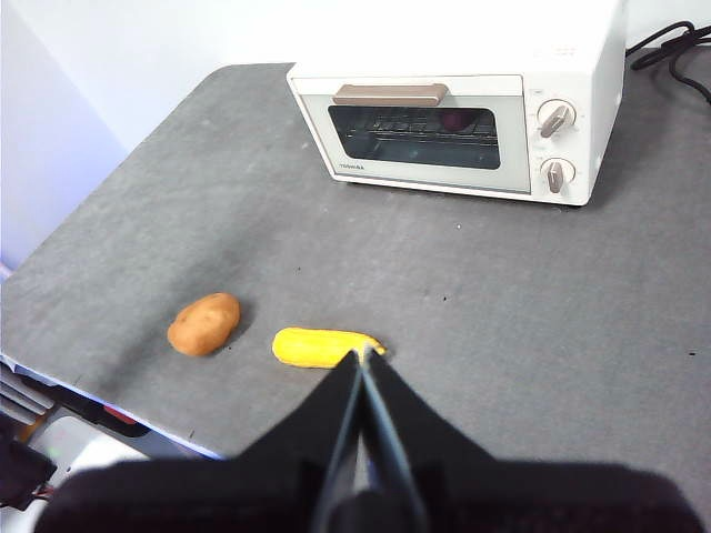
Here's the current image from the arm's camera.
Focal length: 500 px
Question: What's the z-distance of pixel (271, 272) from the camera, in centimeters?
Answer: 69.8cm.

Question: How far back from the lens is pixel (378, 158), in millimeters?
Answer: 682mm.

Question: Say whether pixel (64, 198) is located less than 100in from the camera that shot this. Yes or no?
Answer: Yes.

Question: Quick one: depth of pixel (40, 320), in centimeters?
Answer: 77.4cm.

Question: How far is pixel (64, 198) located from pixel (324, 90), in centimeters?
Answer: 127.8cm.

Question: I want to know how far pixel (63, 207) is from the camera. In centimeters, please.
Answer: 155.3cm.

